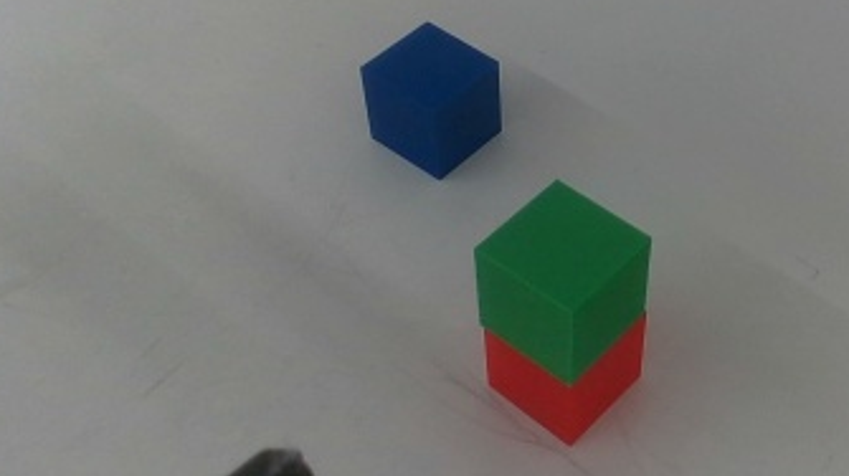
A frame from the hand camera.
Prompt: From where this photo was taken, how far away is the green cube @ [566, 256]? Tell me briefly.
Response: The range from the camera to the green cube @ [566, 256] is 44.8 cm.

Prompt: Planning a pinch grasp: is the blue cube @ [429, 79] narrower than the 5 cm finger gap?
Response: No

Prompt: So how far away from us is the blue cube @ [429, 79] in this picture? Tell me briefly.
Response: The distance between the lens and the blue cube @ [429, 79] is 58.0 cm.

